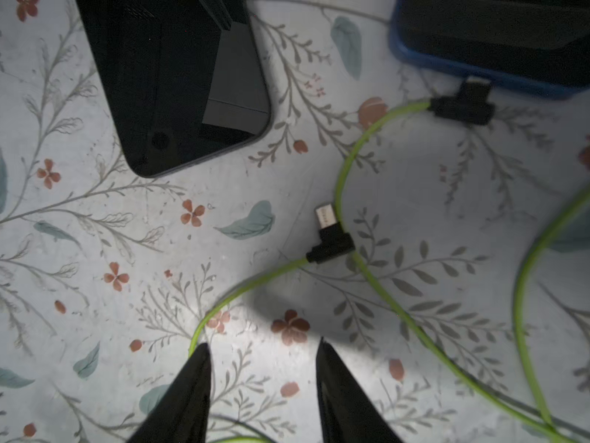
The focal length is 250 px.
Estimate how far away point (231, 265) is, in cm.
11.7
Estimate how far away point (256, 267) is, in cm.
11.5
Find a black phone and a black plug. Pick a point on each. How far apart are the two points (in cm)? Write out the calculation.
Black phone: pixel (176, 54), depth ≈ 10.5 cm
Black plug: pixel (466, 106), depth ≈ 8.9 cm
Difference across the image ≈ 11.3 cm
Depth difference = 10.5 - 8.9 = 1.6 cm
Straight-line distance = sqrt(difference across the image^2 + depth difference^2) = sqrt(11.3^2 + 1.6^2) = 11.4 cm
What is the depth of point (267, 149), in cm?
10.9
